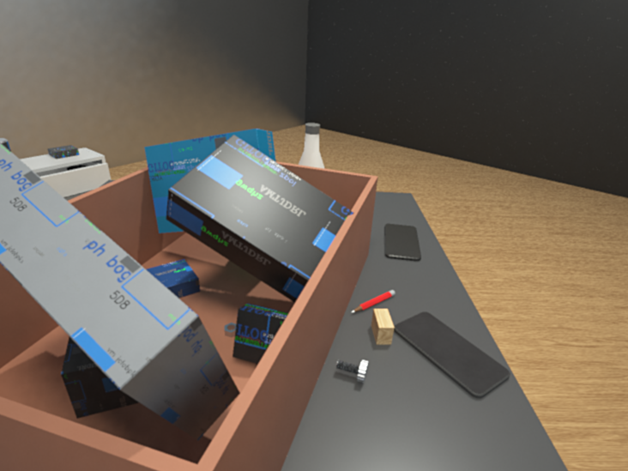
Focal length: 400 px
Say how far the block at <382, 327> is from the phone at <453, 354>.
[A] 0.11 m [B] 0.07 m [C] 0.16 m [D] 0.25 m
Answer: A
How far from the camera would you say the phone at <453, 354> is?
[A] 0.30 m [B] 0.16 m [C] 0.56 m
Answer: C
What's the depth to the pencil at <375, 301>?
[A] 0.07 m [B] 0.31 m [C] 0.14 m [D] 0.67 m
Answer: D
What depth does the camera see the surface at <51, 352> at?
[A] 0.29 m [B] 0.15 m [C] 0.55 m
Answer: C
